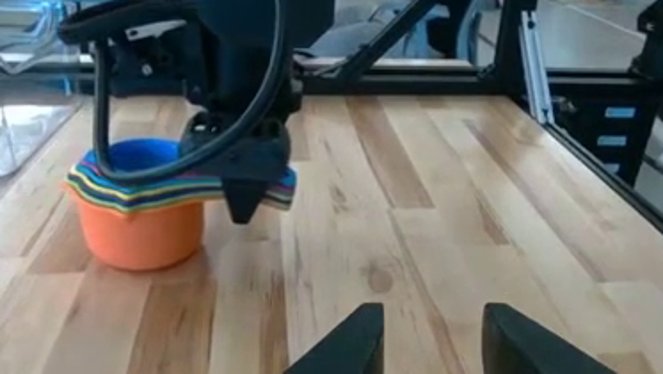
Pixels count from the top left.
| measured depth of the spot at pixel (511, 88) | 30.9 inches |
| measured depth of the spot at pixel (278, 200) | 15.5 inches |
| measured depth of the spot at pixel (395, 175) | 22.0 inches |
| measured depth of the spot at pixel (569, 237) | 18.1 inches |
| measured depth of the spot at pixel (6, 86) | 28.2 inches |
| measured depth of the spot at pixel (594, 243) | 17.7 inches |
